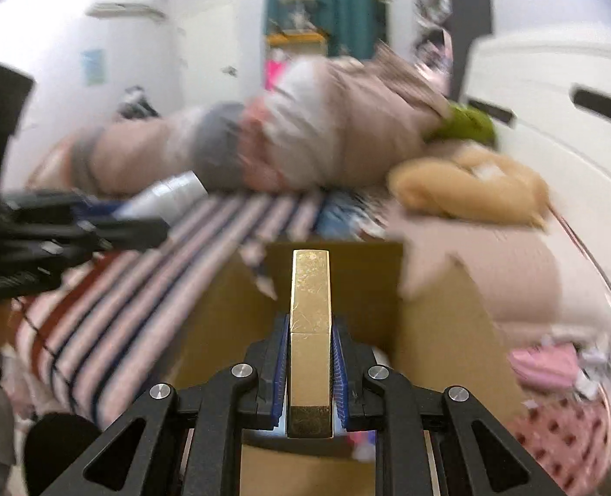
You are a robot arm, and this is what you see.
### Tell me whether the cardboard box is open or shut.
The cardboard box is open, with its flaps spread outward.

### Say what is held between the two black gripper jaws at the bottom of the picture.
A narrow, shiny gold box is held between the jaws.

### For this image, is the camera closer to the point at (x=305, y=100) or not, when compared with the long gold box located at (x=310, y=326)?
No

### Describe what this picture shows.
A black gripper holds a slim gold box over a cardboard box in a bedroom, with a striped bed, rolled-up bedding and another gripper holding a whitish object in the blurry background.

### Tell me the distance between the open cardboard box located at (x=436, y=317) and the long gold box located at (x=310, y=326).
It's about 12.8 centimetres.

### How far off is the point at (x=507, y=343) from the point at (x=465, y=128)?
My estimate is 65.4 centimetres.

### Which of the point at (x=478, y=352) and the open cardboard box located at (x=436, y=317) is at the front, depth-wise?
Should be the point at (x=478, y=352).

